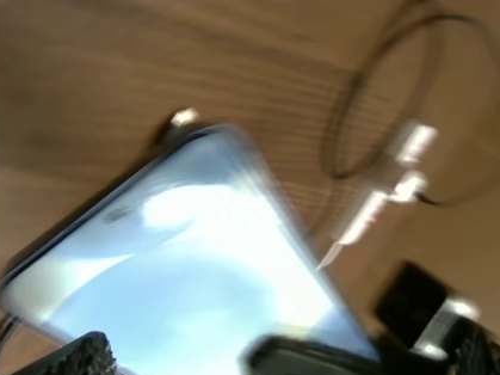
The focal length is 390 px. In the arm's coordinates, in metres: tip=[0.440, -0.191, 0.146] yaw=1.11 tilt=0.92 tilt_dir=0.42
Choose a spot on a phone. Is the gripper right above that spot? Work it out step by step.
Phone: pixel (173, 269)
Where the gripper would land: (176, 236)
Offset right in the picture ≈ -0.005 m
Offset up in the picture ≈ -0.010 m
Picture right, in the arm's axes = (cos(yaw), sin(yaw)) = (cos(1.11), sin(1.11)) = (0.445, 0.896)
Picture up, in the arm's axes = (-sin(yaw), cos(yaw)) = (-0.896, 0.445)
Move = offset right × picture right + offset up × picture up = -0.005 × (0.445, 0.896) + (-0.010) × (-0.896, 0.445) = (0.007, -0.009) m
New position = tip + move = (0.440, -0.191) + (0.007, -0.009) = (0.447, -0.200) m
Distance to move = √(0.007² + (-0.009)²) = 0.011 m
Lined up (within 0.02 m)? 0.011 < 0.02, so yes
